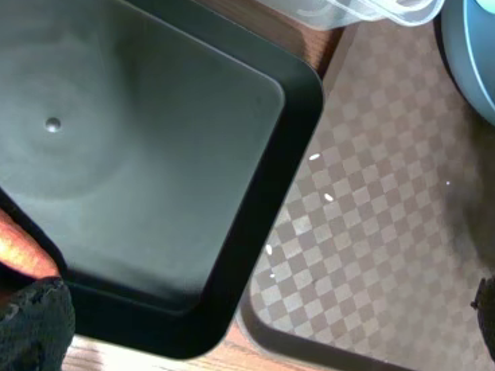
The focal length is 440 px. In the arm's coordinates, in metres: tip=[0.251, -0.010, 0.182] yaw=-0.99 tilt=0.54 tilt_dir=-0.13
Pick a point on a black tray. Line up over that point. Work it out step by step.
Black tray: at (121, 114)
Going straight down, the gripper lands at: (160, 182)
Error right in the image ≈ -0.023 m
Error up in the image ≈ 0.041 m
Image right, in the arm's axes = (cos(yaw), sin(yaw)) = (cos(-0.99), sin(-0.99)) = (0.549, -0.836)
Image up, in the arm's axes = (-sin(yaw), cos(yaw)) = (0.836, 0.549)
Move = error right × image right + error up × image up = -0.023 × (0.549, -0.836) + 0.041 × (0.836, 0.549) = (0.022, 0.042) m
New position = tip + move = (0.251, -0.010) + (0.022, 0.042) = (0.273, 0.032) m
Length of the move = √(0.022² + 0.042²) = 0.047 m
Lined up before moving (within 0.02 m)? 0.047 ≥ 0.02, so no
